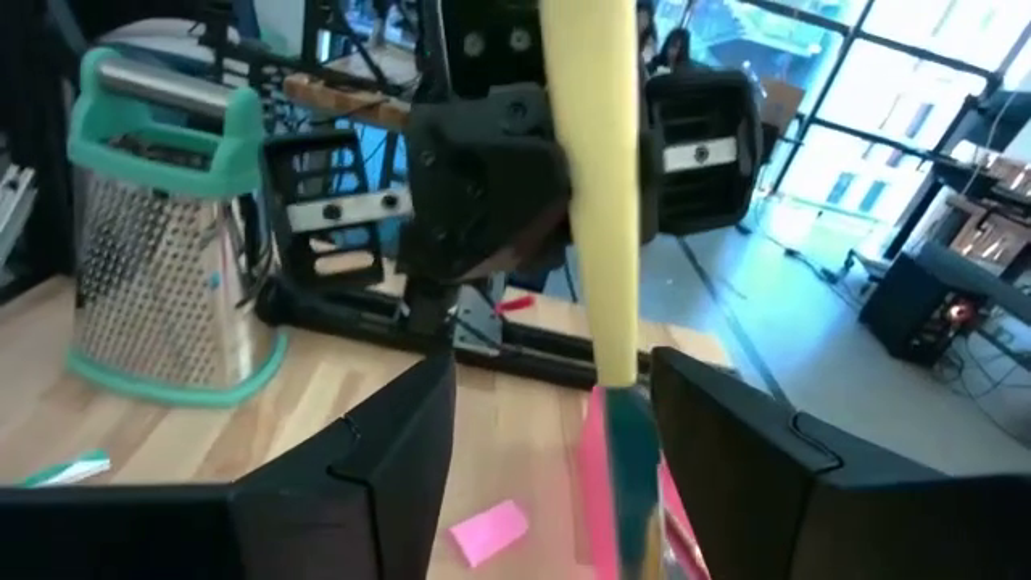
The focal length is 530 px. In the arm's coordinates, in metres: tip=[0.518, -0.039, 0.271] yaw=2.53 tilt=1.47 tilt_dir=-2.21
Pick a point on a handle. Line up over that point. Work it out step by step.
Handle: at (588, 194)
Spot straight below the gripper: below the picture
Offset right in the picture ≈ -0.001 m
Offset up in the picture ≈ 0.024 m
Picture right, in the arm's axes = (cos(yaw), sin(yaw)) = (cos(2.53), sin(2.53)) = (-0.819, 0.574)
Picture up, in the arm's axes = (-sin(yaw), cos(yaw)) = (-0.574, -0.819)
Move = offset right × picture right + offset up × picture up = -0.001 × (-0.819, 0.574) + 0.024 × (-0.574, -0.819) = (-0.013, -0.020) m
Goal = tip + move = (0.518, -0.039) + (-0.013, -0.020) = (0.505, -0.059) m
Length of the move = √((-0.013)² + (-0.020)²) = 0.024 m
Lined up before the move (within 0.02 m)? 0.024 ≥ 0.02, so no
